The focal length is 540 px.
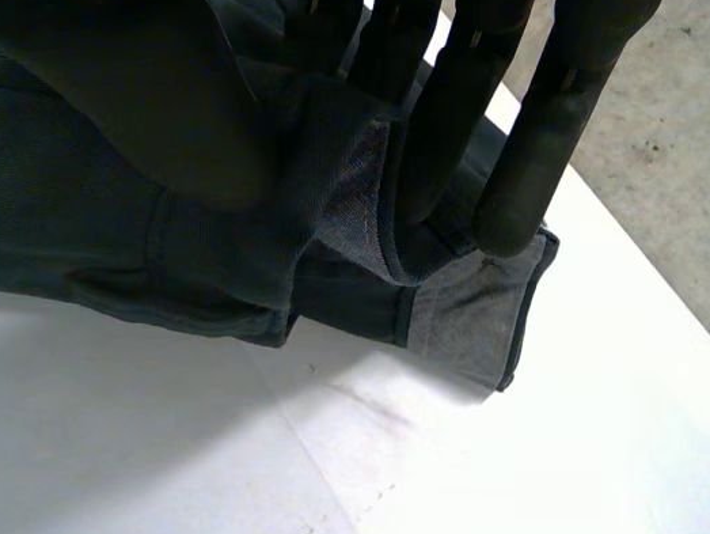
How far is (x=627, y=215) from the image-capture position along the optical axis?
59.2 centimetres

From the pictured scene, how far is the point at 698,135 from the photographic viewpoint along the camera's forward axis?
53.4 centimetres

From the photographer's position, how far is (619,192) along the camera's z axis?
1.941 feet

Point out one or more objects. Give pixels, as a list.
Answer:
- hem (477, 311)

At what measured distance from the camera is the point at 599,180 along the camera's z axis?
60.1cm

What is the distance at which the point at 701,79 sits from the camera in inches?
20.39

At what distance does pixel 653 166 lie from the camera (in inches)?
22.21
